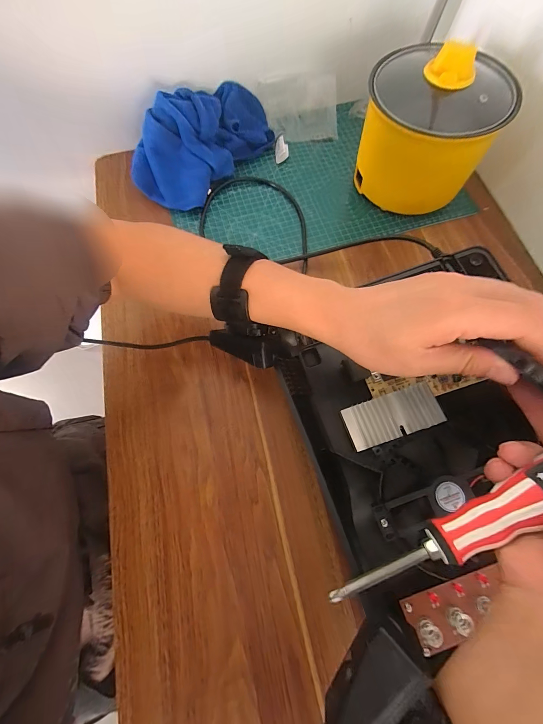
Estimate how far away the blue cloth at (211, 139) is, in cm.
45.5
